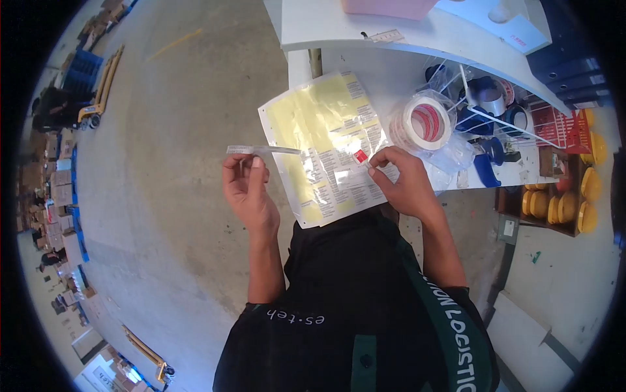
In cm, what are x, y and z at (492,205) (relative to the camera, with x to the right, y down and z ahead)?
(147.7, 5.8, 125.8)

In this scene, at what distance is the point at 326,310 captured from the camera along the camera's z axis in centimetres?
31.9

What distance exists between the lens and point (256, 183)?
0.803 ft

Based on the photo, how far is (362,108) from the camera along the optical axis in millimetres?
410

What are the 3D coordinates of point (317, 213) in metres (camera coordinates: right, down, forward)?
(-0.007, 0.032, 0.458)

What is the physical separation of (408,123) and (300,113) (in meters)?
0.236

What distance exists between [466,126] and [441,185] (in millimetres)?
163

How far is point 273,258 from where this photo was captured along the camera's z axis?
32.9 centimetres

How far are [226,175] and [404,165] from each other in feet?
0.823

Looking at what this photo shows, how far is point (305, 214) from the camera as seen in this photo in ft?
1.521

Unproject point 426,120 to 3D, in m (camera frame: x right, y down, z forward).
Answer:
(0.243, -0.182, 0.391)

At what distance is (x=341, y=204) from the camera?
449 millimetres

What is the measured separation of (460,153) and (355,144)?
0.262m

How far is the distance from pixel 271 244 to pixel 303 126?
268 mm

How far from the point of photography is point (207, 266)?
1441 millimetres

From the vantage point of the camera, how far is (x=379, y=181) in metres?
0.299

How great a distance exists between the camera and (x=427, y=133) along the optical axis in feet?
1.337

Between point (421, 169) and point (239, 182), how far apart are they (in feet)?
0.871
